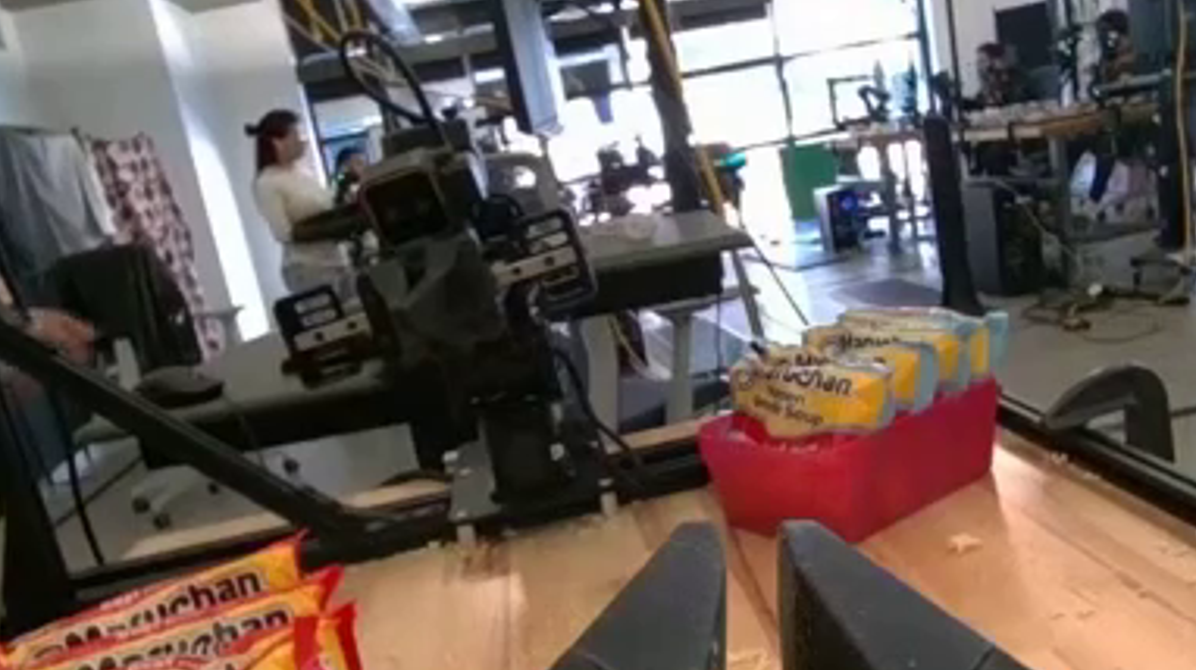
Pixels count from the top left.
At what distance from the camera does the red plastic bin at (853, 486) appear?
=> 61.4cm, roughly.
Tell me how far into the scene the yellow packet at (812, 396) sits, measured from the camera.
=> Roughly 63.3cm from the viewpoint.
